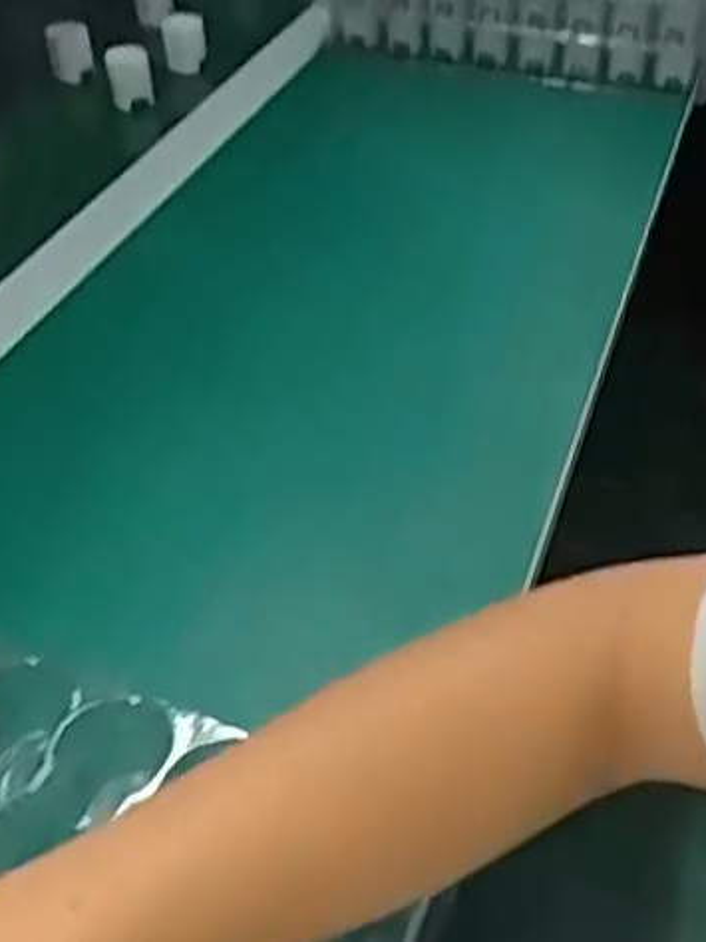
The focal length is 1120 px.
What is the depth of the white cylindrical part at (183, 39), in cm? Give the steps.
Edge pixels: (183, 11), (183, 75)
Physical span ≈ 5.0 cm
Span in pixels = 75 - 11 = 64 px
Distance = focal length × physical span / span in pixels = 1120 × 5.0 / 64 = 87.5 cm
